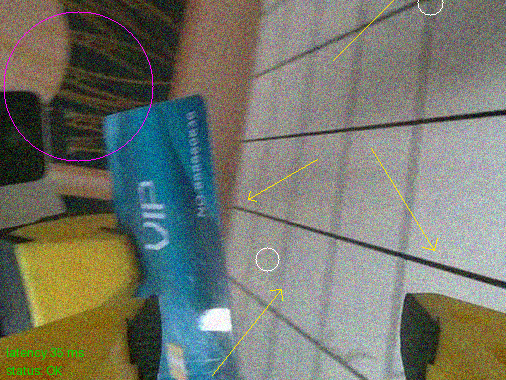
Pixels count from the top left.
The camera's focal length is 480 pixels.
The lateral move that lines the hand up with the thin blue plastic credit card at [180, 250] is 1 in left.
